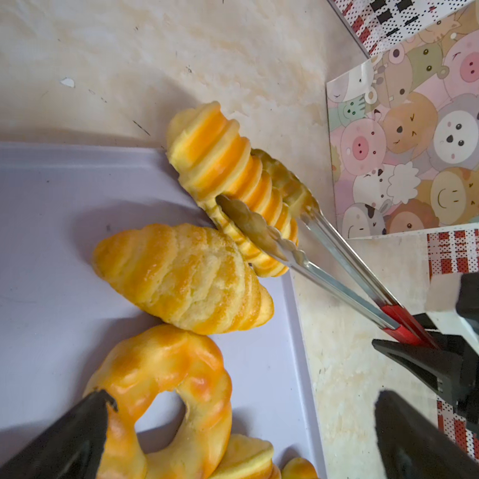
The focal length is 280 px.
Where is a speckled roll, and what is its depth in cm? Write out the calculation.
Pixel: (182, 278)
Edge pixels: (167, 322), (205, 227)
Size in pixels = sqrt((205 - 167)^2 + (322 - 227)^2) = 102 px
Real size ≈ 6.2 cm
Depth = focal length * real size / size in pixels = 280 * 6.2 / 102 = 17.0 cm
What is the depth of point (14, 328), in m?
0.142
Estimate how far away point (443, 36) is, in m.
0.291
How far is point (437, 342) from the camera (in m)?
0.263
